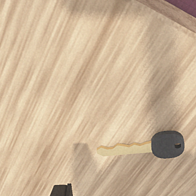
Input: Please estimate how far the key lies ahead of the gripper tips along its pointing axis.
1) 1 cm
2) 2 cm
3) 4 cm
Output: 3
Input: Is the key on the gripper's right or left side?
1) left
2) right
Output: 2
